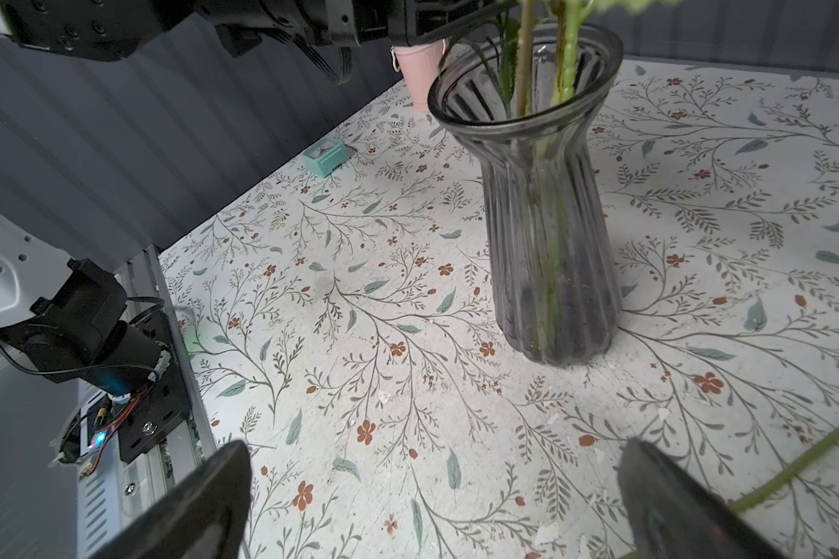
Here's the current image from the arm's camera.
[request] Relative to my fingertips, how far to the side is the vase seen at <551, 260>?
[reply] 3in right
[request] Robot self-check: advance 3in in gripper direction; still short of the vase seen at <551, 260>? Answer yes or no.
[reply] yes
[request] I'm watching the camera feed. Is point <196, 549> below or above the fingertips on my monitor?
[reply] below
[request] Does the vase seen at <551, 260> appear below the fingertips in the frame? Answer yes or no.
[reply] no
